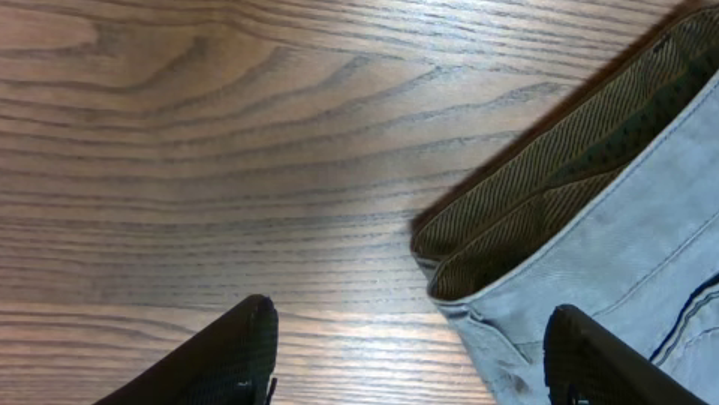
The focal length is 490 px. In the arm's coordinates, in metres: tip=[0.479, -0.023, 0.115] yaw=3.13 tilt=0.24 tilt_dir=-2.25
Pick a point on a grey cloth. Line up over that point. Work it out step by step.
Grey cloth: at (680, 216)
Going straight down, the gripper lands at: (371, 155)
Error right in the image ≈ 0.140 m
Error up in the image ≈ -0.028 m
Image right, in the arm's axes = (cos(yaw), sin(yaw)) = (cos(3.13), sin(3.13)) = (-1.000, 0.012)
Image up, in the arm's axes = (-sin(yaw), cos(yaw)) = (-0.012, -1.000)
Move = error right × image right + error up × image up = 0.140 × (-1.000, 0.012) + (-0.028) × (-0.012, -1.000) = (-0.140, 0.030) m
Goal = tip + move = (0.479, -0.023) + (-0.140, 0.030) = (0.339, 0.007) m
Distance to move = √((-0.140)² + 0.030²) = 0.143 m
Lined up before the move (within 0.02 m)? 0.143 ≥ 0.02, so no
